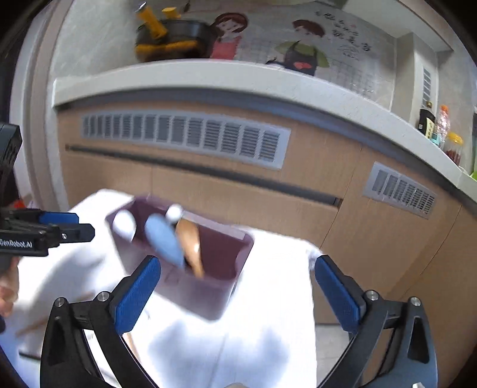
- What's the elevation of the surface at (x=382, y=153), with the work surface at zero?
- Its height is 24.8 cm.
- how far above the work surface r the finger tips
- I'd estimate 15.4 cm.
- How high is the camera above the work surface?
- The camera is at 24.9 cm.
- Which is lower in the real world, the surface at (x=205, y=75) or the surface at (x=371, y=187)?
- It's the surface at (x=371, y=187).
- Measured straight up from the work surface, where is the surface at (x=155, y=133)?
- It's 17.3 cm up.
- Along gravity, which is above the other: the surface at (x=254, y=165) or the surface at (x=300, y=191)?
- The surface at (x=254, y=165) is higher.
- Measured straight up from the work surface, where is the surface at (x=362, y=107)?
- Its height is 31.5 cm.
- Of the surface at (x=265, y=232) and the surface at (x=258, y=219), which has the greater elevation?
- It's the surface at (x=258, y=219).
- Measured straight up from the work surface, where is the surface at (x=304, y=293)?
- It's 0.0 cm up.
